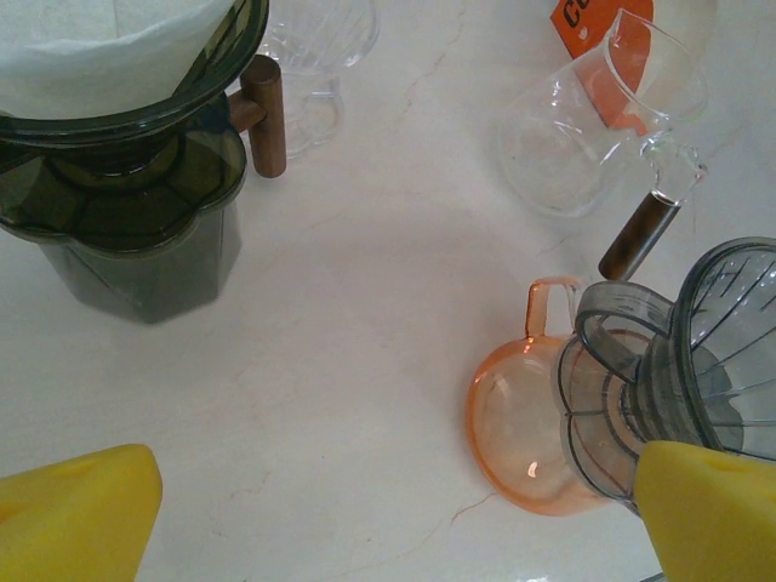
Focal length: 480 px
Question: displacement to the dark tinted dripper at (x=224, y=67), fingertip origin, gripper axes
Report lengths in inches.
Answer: left: 1.8 inches, then up: 2.8 inches, then forward: 2.7 inches

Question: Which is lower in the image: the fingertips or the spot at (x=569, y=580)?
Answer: the spot at (x=569, y=580)

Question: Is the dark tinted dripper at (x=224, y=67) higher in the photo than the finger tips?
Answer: yes

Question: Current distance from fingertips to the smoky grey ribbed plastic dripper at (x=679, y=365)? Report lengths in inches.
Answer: around 4.0 inches

